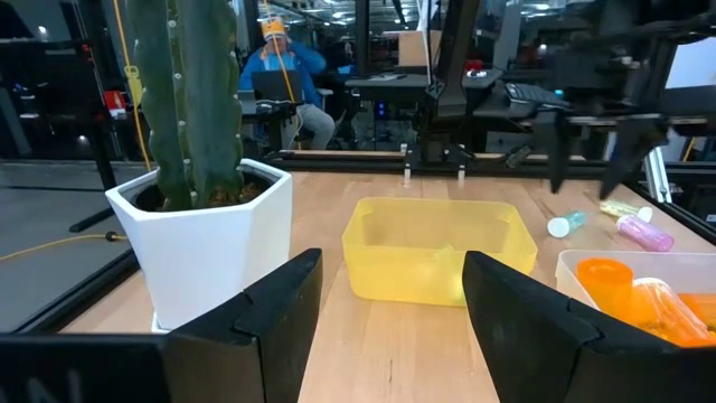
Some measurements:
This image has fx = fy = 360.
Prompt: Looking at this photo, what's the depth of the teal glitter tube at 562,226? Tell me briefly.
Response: 19.0 inches, roughly.

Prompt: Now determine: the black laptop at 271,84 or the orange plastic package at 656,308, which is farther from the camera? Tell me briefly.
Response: The black laptop sits farther back.

